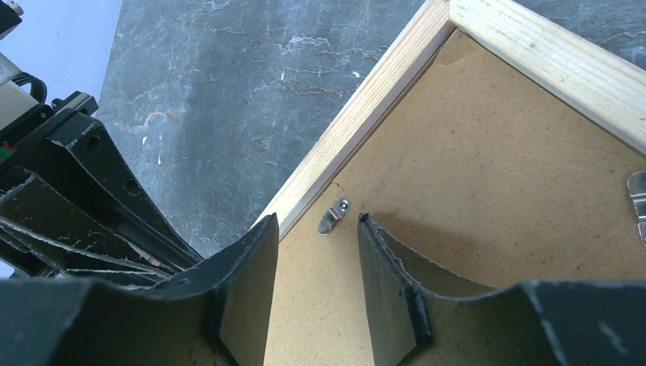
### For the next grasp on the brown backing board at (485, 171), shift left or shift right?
Right.

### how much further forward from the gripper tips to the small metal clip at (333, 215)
11 mm.

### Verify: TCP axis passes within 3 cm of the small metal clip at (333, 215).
Yep.

